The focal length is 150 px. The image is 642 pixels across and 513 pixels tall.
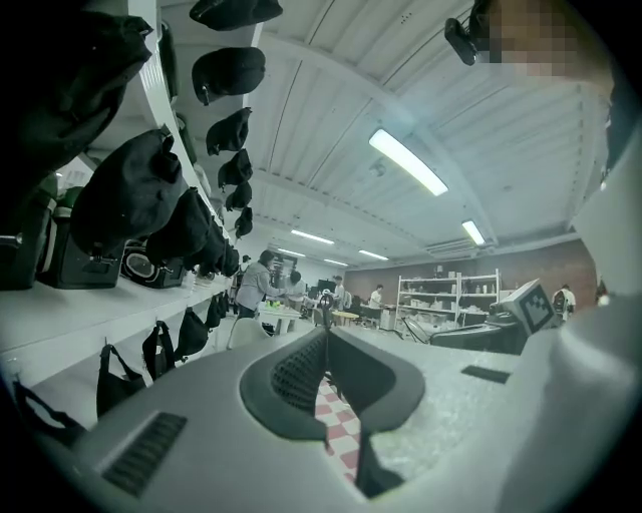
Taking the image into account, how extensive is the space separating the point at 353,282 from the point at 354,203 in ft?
9.973

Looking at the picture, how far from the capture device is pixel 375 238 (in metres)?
4.228

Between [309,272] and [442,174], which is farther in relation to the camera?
[309,272]

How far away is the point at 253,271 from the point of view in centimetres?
221.7

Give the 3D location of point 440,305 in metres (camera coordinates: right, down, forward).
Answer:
(3.187, 1.382, 3.345)

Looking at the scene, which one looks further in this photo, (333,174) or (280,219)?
(280,219)

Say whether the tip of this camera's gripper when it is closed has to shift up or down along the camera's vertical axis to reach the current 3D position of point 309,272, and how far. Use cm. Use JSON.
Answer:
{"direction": "down", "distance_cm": 49.7}

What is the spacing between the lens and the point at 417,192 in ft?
6.965

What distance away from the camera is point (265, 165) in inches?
84.60

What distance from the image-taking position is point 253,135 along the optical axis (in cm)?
157.7

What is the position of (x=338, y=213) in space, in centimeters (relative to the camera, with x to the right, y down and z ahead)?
(35.9, -89.4, 328.4)

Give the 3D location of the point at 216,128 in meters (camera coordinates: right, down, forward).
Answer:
(-0.343, -0.406, 0.342)

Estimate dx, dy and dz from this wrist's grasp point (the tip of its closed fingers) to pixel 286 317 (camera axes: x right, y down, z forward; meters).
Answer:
(-0.506, 0.825, 1.862)

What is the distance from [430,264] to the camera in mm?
4056

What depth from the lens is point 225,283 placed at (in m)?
1.352

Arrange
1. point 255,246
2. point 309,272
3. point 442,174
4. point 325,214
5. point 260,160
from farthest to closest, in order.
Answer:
point 309,272 → point 255,246 → point 325,214 → point 260,160 → point 442,174

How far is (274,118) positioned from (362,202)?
6.633 feet

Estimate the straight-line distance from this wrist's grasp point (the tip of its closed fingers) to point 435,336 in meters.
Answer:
0.191

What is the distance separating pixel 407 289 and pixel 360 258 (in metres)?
1.831

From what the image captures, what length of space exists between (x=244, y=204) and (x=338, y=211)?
2331mm

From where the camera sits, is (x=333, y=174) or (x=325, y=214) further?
(x=325, y=214)

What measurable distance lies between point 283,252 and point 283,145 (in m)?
3.097

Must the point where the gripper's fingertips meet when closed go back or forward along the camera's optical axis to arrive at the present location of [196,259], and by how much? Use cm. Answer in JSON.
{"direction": "forward", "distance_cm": 39.6}

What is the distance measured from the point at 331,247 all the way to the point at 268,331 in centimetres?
287.7

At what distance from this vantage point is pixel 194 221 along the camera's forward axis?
0.327 metres

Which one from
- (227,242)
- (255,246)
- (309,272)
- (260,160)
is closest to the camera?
(227,242)

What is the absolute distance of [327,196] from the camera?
2713 millimetres
